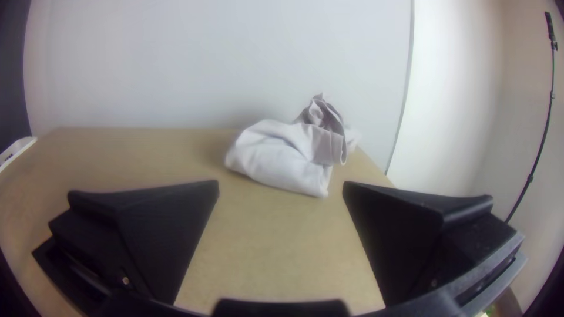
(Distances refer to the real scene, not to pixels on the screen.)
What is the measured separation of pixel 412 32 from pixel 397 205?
32.53 inches

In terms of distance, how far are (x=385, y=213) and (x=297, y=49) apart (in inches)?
24.31

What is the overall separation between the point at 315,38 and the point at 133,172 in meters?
0.624

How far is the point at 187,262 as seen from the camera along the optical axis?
68mm

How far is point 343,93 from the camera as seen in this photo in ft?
2.200

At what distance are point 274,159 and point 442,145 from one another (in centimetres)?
97.3

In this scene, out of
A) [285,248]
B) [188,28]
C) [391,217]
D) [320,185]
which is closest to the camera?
[391,217]

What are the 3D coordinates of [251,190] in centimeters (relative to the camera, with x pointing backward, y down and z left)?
(-31.1, 8.9, 5.0)

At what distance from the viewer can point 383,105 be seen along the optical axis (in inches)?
27.56

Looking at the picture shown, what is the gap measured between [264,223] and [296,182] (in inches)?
3.13

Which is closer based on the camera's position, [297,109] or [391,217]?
[391,217]

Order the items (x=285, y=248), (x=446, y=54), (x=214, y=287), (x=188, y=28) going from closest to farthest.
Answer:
(x=214, y=287)
(x=285, y=248)
(x=188, y=28)
(x=446, y=54)

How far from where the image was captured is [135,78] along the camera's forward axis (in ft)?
1.884

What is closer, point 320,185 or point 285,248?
point 285,248

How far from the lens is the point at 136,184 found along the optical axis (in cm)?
28.4

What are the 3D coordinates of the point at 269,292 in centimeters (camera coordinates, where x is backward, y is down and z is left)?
(-15.4, 15.6, 1.2)

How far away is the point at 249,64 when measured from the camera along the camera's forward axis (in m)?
0.611

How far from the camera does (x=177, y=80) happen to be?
0.602 meters

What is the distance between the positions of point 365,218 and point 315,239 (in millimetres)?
171

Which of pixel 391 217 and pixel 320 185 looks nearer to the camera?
pixel 391 217

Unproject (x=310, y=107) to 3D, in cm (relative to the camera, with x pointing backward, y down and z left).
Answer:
(-36.2, -5.0, -5.1)

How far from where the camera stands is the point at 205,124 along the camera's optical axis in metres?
0.669

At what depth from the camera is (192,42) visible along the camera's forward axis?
561 mm
